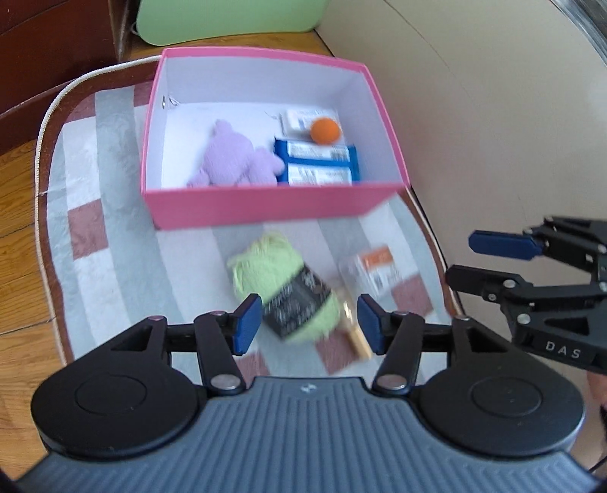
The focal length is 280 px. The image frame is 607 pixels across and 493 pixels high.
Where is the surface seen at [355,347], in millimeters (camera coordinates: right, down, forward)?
(59, 134, 339)

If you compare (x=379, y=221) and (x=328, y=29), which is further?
(x=328, y=29)

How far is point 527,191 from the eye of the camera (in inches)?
10.65

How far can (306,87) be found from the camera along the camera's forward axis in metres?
0.371

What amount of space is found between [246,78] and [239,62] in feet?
0.103

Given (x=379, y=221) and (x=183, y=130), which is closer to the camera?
(x=183, y=130)

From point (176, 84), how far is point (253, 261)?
0.261 meters

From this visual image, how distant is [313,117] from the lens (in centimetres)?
38.4

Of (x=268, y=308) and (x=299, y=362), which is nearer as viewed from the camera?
(x=268, y=308)

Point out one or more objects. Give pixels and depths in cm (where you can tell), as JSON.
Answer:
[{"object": "beige wall panel", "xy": [474, 94], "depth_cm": 28.7}, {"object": "black paper band", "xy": [286, 289]}, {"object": "orange-and-white label", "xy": [378, 271], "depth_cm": 31.7}]

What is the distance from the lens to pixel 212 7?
341 millimetres

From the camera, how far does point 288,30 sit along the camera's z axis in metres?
0.469

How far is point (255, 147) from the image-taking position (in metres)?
0.365

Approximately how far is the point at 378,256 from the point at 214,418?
0.992 feet

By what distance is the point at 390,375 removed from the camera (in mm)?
65

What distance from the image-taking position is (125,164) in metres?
0.299

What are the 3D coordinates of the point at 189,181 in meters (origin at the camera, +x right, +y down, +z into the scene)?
(-0.144, -0.073, 0.315)

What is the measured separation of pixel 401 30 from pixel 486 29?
0.149m
